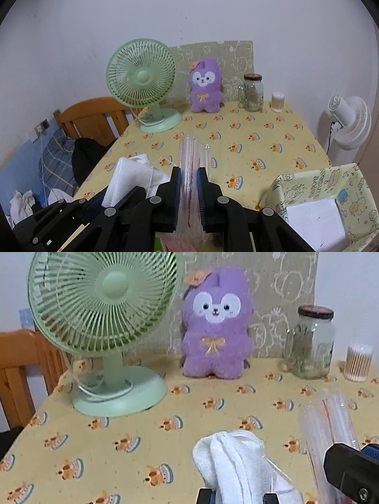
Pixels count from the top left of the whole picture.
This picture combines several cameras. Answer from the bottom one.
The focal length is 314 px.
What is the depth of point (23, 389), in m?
0.655
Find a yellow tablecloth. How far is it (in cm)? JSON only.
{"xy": [109, 449], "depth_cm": 40.9}
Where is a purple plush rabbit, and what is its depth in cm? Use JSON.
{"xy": [214, 327], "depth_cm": 57.1}
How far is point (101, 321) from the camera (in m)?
0.367
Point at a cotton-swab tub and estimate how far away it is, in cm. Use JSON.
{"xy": [358, 362], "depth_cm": 62.0}
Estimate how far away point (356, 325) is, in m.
0.707
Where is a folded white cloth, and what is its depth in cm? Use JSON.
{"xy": [241, 469], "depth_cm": 11.2}
